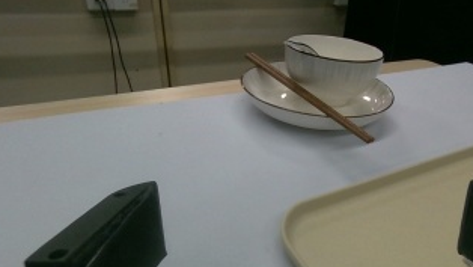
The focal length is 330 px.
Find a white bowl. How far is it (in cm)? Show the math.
Location: (333, 64)
Edge pixels: (286, 58), (372, 80)
Size in pixels = sqrt((372 - 286)**2 + (80 - 58)**2) = 89 px
True size ~ 9.8 cm
Depth = focal length * true size / size in pixels = 330 * 9.8 / 89 = 36.3 cm
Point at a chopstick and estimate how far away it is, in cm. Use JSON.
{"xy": [288, 82], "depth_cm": 37.2}
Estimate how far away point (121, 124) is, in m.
0.340
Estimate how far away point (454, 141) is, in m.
0.368
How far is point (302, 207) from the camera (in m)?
0.236
